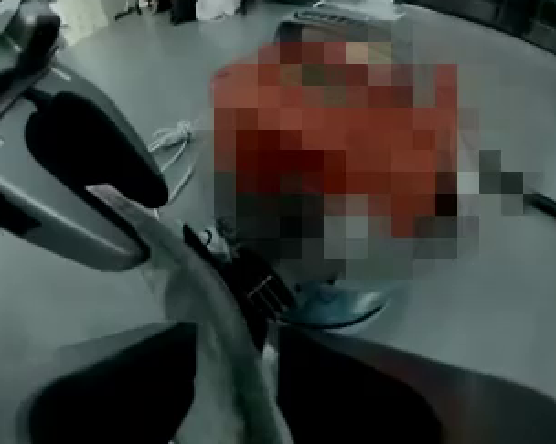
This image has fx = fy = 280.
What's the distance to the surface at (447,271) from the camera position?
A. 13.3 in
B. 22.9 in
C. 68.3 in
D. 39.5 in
B

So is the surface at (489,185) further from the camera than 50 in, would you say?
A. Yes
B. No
B

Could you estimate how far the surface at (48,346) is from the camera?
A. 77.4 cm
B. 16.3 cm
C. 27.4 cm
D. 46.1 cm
D

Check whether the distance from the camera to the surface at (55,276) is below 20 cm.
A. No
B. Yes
A

